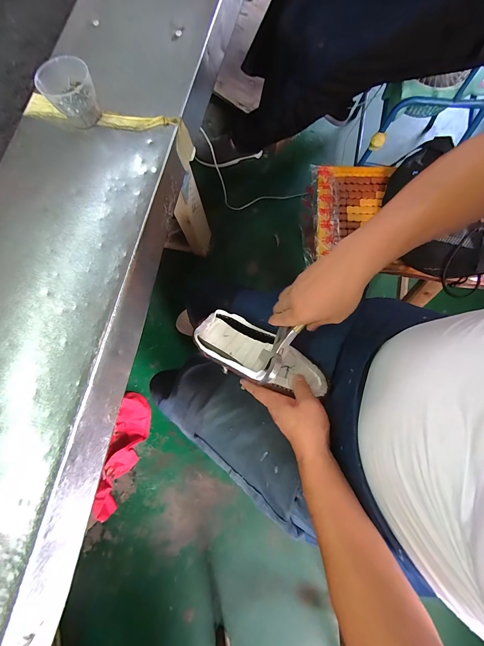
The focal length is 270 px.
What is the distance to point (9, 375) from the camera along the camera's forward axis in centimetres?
31.2

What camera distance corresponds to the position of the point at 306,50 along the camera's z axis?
0.637 m

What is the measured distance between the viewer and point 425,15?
519 millimetres

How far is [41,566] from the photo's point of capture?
27.5 cm

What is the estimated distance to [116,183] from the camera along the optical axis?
0.352 meters

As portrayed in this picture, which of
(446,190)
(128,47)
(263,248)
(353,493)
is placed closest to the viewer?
(446,190)

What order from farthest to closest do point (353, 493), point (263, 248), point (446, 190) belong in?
point (263, 248) > point (353, 493) > point (446, 190)

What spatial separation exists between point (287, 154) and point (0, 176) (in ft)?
3.382

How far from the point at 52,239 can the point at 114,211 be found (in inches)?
3.34

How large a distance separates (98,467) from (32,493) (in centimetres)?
6.1

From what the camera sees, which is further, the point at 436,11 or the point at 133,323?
the point at 436,11

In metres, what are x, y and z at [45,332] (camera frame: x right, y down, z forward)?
(-0.232, 0.011, 0.323)

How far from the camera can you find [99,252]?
13.27 inches

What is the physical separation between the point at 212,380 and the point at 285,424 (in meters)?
0.162

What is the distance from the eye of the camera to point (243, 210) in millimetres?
1033

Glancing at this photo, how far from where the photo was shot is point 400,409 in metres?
0.296

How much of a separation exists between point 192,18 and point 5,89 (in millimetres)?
321

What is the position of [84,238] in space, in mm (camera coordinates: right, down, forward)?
(-196, -106, 341)

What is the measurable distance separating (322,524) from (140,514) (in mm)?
790

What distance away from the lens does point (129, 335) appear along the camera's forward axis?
336 millimetres

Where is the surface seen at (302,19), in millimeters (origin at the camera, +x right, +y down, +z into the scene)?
(134, -672, 606)

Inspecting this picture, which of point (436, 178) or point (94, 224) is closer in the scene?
point (436, 178)

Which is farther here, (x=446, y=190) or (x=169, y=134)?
(x=169, y=134)
